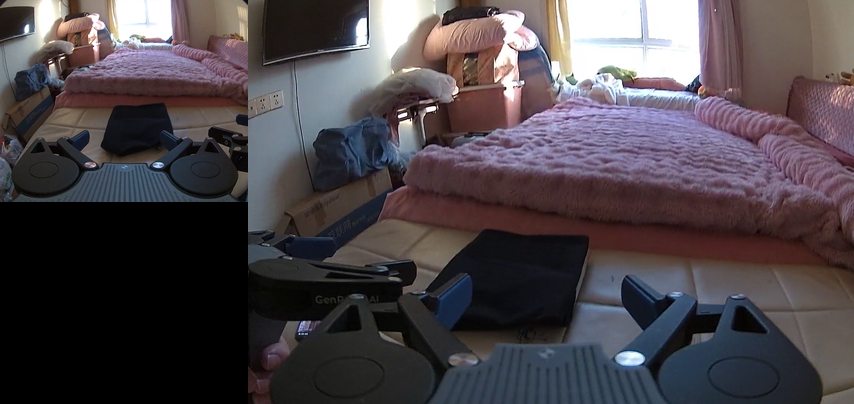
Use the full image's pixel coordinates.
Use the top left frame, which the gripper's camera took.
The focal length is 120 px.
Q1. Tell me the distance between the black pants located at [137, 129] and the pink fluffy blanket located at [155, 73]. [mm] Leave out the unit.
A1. 430

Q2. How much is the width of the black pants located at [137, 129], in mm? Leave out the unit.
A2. 245

